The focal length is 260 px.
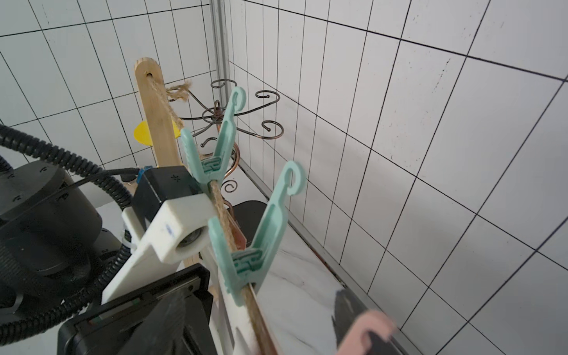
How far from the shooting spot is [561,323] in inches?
12.98

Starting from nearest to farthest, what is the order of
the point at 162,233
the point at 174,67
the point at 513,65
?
the point at 162,233 < the point at 513,65 < the point at 174,67

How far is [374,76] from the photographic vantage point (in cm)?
39.1

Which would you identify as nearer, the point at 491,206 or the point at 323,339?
the point at 491,206

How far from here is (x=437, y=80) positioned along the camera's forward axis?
0.33m

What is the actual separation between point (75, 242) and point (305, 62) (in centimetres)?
44.8

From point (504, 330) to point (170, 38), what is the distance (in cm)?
82.2

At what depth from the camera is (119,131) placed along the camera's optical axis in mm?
674

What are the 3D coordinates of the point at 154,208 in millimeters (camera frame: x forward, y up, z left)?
(134, -15, 69)

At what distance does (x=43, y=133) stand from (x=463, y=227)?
2.764 feet

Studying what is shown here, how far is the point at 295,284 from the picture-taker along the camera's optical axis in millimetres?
587

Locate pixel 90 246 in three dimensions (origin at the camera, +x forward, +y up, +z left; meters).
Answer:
(0.182, -0.047, 0.141)

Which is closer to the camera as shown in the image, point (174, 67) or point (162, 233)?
point (162, 233)

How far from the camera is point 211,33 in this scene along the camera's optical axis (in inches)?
27.61

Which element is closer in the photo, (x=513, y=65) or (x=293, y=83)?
(x=513, y=65)

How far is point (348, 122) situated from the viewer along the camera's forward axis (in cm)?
46.7

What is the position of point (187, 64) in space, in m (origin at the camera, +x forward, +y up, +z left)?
(0.703, 0.302, 0.277)

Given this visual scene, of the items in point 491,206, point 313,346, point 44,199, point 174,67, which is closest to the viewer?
point 44,199

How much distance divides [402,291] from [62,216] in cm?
53.1

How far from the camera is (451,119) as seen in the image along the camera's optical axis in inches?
13.08

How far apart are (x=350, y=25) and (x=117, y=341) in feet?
1.41

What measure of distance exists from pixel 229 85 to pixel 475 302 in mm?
724

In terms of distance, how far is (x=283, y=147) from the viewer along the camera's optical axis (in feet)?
2.20
